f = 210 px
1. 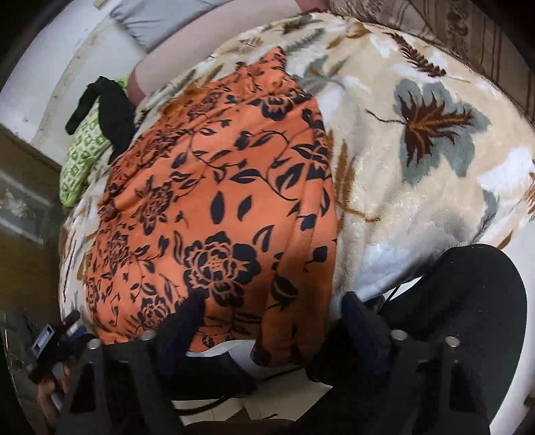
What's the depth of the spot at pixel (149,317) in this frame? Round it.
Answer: That's 21 centimeters.
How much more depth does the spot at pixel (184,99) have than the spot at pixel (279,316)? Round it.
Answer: Close to 21 centimeters.
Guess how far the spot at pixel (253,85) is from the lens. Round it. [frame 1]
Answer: The camera is 26 centimeters from the spot at pixel (253,85).
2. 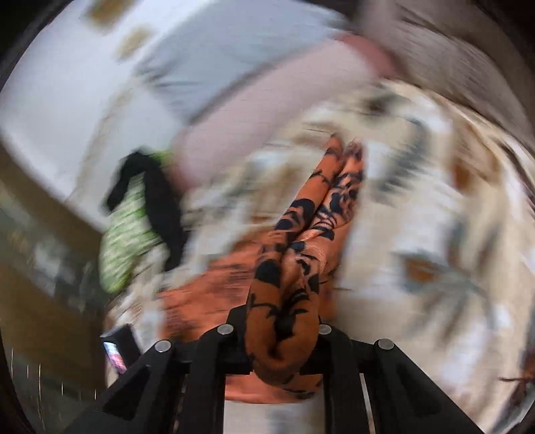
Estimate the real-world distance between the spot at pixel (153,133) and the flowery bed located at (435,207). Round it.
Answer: I'd say 99 centimeters.
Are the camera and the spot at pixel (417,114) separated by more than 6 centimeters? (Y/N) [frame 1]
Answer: Y.
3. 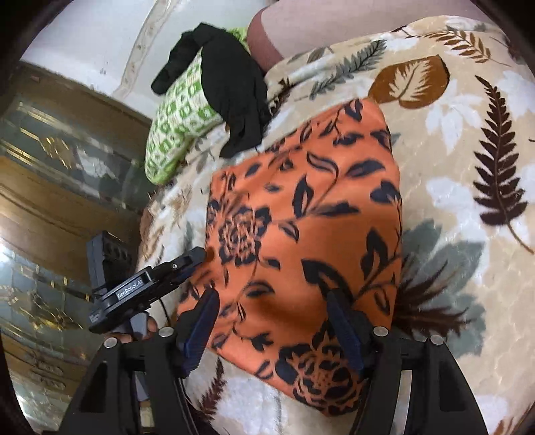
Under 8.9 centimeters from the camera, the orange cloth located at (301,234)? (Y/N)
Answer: N.
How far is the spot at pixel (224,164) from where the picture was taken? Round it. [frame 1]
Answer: Estimated at 21 centimeters.
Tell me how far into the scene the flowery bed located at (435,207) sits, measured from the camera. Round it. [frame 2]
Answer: It's 21 centimeters away.
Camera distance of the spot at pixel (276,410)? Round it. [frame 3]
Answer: Somewhere near 15 centimeters.
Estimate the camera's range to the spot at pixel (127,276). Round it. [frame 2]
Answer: The camera is 65 centimeters from the spot at pixel (127,276).
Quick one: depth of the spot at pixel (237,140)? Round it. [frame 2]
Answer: It's about 53 centimeters away.
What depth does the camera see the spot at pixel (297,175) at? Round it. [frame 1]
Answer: Close to 17 centimeters.
